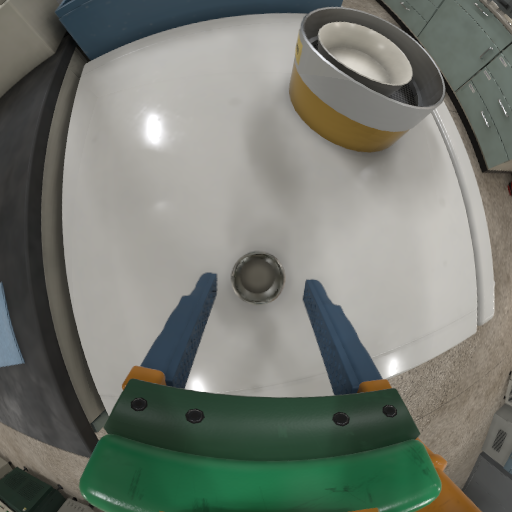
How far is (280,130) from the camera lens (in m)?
0.221

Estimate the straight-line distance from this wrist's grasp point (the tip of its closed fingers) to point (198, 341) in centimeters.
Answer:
7.0

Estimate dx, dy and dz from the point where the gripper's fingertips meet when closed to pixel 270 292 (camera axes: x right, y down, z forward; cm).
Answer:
(0.9, 0.9, 3.1)

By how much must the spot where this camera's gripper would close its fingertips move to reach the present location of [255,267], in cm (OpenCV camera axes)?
(-0.4, -1.2, 4.5)

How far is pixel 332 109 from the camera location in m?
0.173

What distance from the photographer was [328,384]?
21.2 centimetres

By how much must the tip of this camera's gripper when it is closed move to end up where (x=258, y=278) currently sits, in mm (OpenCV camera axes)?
(-1, -2, 45)

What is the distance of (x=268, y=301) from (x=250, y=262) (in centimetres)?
4.7

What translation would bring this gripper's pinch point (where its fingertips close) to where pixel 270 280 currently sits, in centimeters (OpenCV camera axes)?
(1.0, 0.0, 4.5)

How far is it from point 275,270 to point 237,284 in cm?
3.7

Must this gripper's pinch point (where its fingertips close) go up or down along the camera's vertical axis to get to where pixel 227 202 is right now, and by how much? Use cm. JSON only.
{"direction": "up", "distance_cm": 7.3}

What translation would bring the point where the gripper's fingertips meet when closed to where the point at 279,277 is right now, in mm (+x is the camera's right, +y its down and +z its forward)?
(16, -5, 25)

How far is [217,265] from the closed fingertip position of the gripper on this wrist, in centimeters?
6.3

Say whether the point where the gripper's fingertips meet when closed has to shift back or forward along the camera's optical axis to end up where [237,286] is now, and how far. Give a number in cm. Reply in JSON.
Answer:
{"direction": "forward", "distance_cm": 2.1}

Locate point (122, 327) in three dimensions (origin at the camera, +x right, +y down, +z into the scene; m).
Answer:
(-0.140, 0.075, 0.211)

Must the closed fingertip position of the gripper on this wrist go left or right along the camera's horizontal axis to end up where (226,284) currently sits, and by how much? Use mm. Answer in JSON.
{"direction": "left", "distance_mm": 31}

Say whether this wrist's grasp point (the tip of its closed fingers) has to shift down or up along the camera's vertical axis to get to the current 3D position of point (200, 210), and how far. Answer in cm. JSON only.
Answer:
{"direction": "up", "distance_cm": 6.6}

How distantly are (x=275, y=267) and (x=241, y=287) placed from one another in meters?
0.034

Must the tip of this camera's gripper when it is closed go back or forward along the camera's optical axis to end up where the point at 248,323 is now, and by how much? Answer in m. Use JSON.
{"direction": "forward", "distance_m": 0.047}

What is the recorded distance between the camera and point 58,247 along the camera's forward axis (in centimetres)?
22.1
